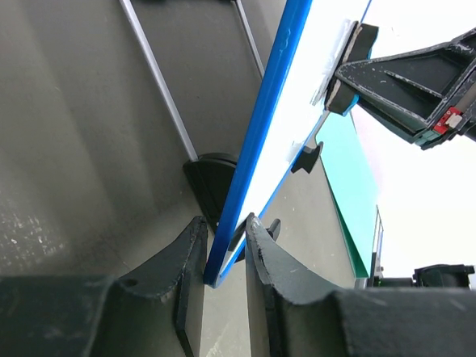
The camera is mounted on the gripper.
- how far away is the whiteboard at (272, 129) from the camera in this shot
[millimetres] Format: JSON
- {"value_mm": 103}
- how far is the whiteboard off the gripper centerline, left or right, in millimetres? Format: JSON Use signs: + is right.
- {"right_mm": 16}
